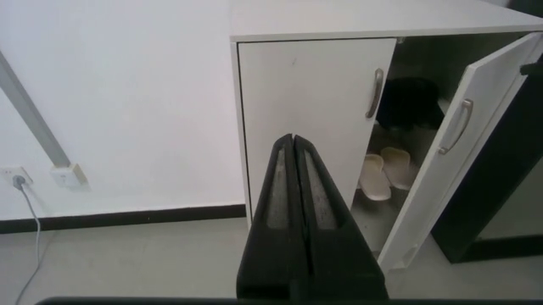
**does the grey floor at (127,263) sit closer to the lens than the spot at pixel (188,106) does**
no

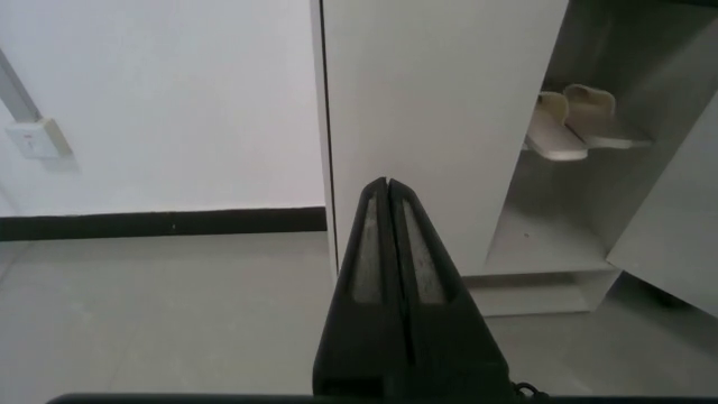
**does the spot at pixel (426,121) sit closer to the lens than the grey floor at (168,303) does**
yes

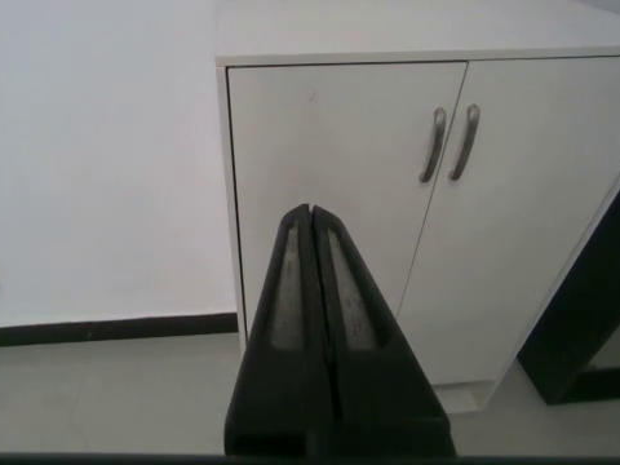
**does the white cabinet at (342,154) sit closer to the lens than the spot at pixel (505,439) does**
yes

